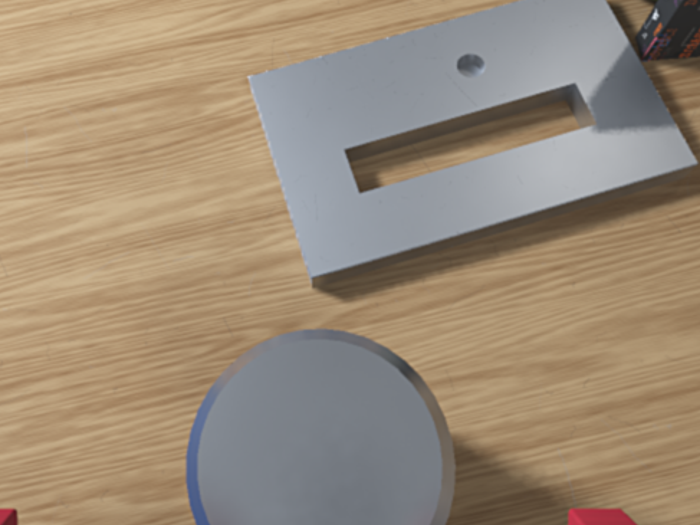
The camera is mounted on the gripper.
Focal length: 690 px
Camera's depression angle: 71°
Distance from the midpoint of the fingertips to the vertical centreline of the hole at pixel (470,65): 21.7 centimeters
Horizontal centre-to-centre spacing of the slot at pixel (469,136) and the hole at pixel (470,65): 3.9 centimeters
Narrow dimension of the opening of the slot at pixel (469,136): 2.4 centimeters
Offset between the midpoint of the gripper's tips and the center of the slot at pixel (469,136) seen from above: 17.9 centimeters
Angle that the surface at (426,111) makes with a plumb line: 90°
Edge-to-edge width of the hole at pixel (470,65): 1.4 centimeters
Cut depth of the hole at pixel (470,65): 0.8 centimeters
